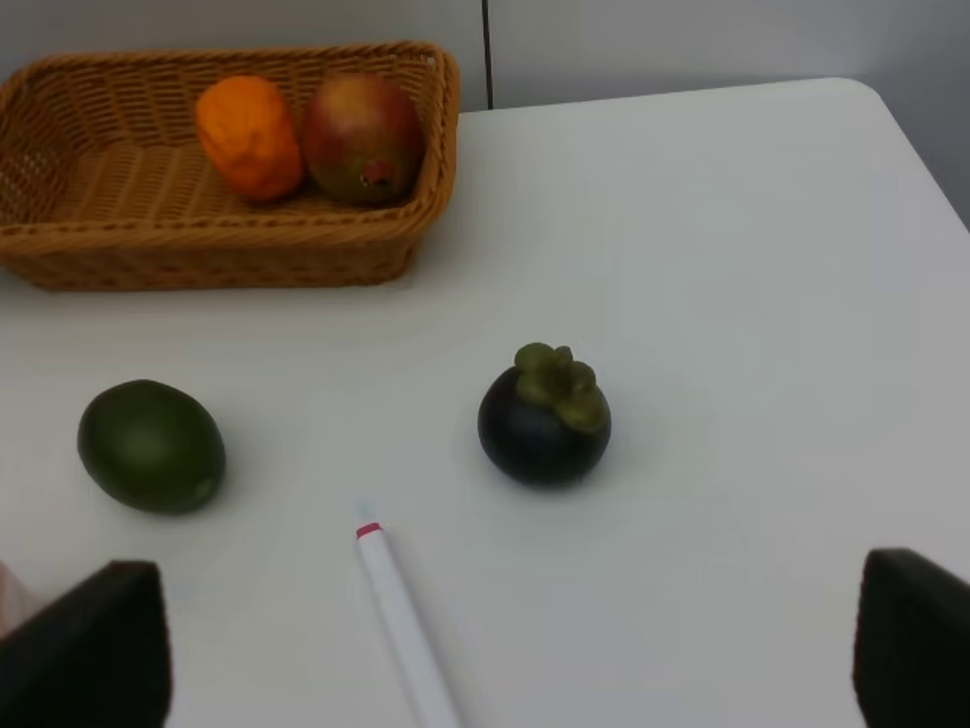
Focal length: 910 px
- how far is the tan basket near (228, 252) off the gripper centerline, left or right?
- Left by 5.6 in.
- For this image, determine the depth of the tan basket.
- ~19.8 in.
- Straight-line distance, gripper fingertips to the mangosteen?
- ~11.2 in.
- I'm trying to aim at the marker — tell me the sideways and up/down shift.
- Left by 1.5 in / down by 6.5 in.
- What's the camera's distance to the marker?
- ~15.2 in.
- How far does the TCP still need to travel forward to reach the level of the lime?
- ~10.4 in.
- Find the left/right offset of the lime relative to the tips of the gripper.
- Left by 5.9 in.
